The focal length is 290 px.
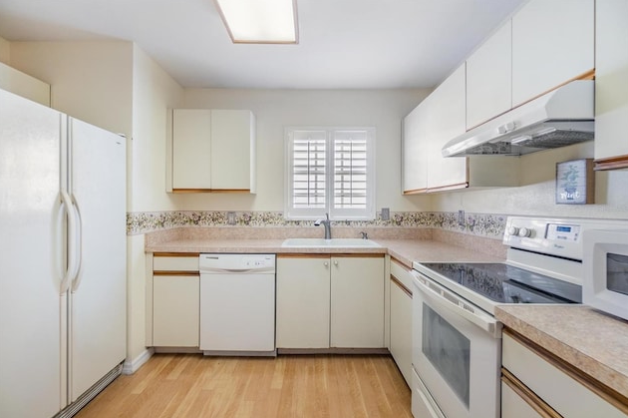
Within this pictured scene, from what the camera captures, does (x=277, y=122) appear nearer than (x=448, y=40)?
No

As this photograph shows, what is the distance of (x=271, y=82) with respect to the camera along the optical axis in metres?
2.70

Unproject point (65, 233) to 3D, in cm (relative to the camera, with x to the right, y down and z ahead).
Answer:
(-133, 13, 155)

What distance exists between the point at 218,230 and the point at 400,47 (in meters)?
2.24

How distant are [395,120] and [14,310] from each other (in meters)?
3.00

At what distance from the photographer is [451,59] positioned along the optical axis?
2.29m

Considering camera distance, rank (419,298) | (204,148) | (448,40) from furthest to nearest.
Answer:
(204,148), (448,40), (419,298)

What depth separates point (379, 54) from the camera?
2.21m

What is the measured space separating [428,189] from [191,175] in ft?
6.68

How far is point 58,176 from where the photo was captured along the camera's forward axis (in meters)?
1.52

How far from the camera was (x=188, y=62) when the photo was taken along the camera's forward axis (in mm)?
2383

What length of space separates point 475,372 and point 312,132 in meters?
2.38

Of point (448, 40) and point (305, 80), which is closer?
point (448, 40)

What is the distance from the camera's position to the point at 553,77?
1069 millimetres

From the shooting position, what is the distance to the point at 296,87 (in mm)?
2816

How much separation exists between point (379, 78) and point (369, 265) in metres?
1.67

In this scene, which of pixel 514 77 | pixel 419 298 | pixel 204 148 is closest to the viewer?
pixel 514 77

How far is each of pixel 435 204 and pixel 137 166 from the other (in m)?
2.63

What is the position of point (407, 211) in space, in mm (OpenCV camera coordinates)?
(933, 30, 2898)

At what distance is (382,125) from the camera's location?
2.91 meters

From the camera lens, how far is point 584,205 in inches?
50.9

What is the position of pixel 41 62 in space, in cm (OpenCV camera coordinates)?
(-199, -107, 211)
